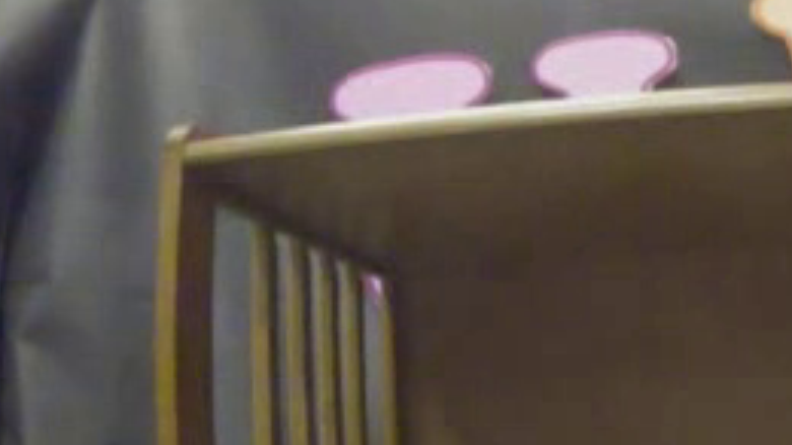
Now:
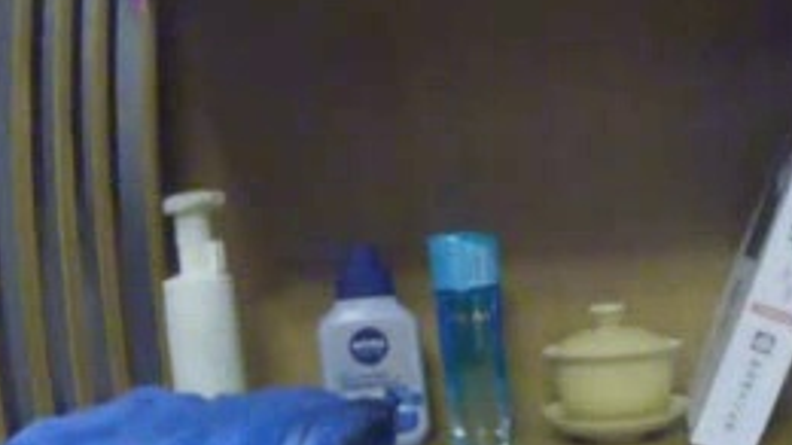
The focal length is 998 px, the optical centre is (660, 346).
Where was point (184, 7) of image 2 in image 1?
[413, 299]
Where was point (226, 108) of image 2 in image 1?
[452, 388]
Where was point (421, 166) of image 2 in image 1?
[623, 441]
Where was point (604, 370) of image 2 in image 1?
out of view
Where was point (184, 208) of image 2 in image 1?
out of view
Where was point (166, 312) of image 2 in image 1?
out of view
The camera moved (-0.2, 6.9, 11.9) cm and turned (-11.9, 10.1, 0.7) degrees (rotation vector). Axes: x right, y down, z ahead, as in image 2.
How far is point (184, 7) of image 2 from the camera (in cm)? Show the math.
Match in image 1: (413, 299)
Lens distortion: too large to triangulate
Estimated depth ≈ 60.1 cm
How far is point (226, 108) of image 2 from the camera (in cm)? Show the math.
Match in image 1: (452, 388)
Lens distortion: too large to triangulate
Estimated depth ≈ 61.5 cm
